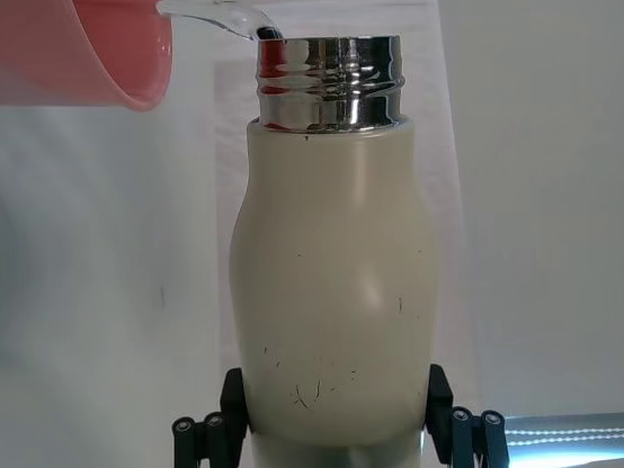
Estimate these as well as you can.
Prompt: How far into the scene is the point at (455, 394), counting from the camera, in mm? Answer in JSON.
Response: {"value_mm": 533}

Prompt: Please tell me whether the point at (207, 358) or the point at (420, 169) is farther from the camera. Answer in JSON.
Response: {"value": "point at (420, 169)"}

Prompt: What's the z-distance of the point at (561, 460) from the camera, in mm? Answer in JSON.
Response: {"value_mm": 681}

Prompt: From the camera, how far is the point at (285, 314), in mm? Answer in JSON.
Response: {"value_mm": 120}

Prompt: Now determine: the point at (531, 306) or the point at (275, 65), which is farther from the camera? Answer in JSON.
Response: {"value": "point at (531, 306)"}

